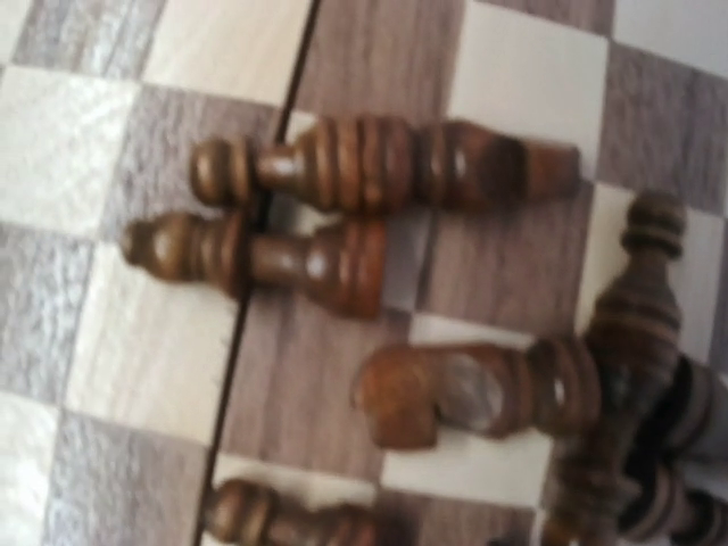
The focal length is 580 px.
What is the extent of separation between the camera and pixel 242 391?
0.098 meters

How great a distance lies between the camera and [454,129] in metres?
0.089

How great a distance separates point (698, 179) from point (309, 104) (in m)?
0.078

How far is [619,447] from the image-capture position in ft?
0.282

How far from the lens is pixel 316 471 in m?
0.098

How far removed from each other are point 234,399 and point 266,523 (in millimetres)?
22

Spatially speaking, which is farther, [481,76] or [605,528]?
[481,76]

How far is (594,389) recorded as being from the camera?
0.283 ft

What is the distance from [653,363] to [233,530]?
72 millimetres

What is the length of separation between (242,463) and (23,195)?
0.065 m

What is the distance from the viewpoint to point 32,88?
10.2cm

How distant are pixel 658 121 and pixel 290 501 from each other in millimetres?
101

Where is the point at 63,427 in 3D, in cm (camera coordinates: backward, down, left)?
(-9.7, 2.8, 5.4)

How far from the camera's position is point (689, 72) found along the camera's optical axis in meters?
0.108

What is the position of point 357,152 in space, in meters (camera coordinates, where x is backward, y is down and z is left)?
(-0.086, -0.018, 0.000)

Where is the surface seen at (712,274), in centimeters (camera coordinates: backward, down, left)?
(-10.4, 0.0, -7.0)

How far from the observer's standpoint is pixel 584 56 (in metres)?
0.106

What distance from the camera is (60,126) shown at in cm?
10.1

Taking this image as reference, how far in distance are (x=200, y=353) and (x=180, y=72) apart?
5.2 centimetres
